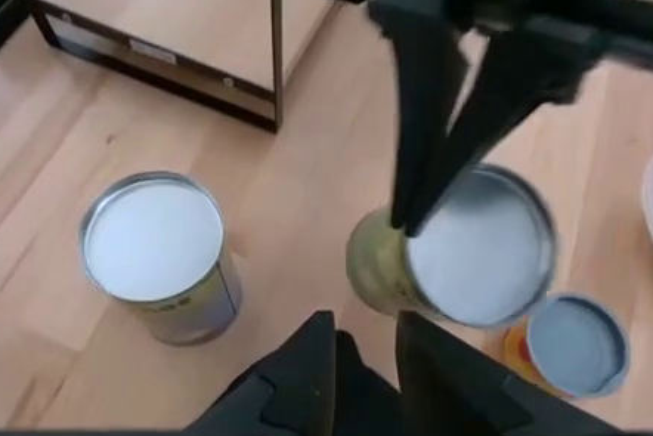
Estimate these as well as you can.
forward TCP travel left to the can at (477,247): 9.3 cm.
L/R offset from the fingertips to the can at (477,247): 5.4 cm right.
